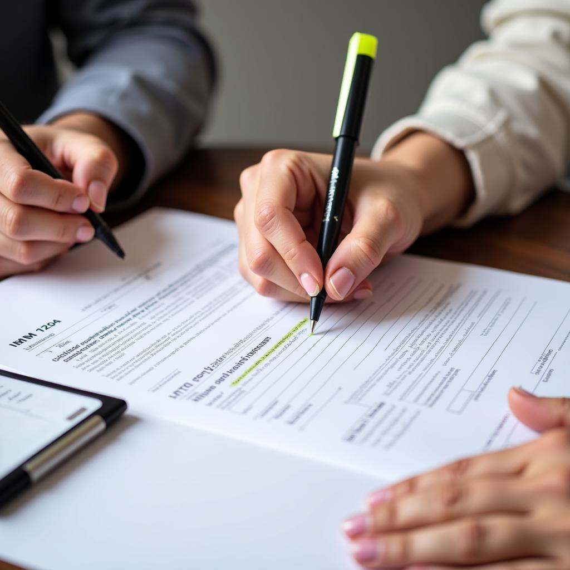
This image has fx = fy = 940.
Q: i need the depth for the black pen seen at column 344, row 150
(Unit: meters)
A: about 0.432 m
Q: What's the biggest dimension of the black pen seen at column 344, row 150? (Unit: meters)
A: about 0.140 m
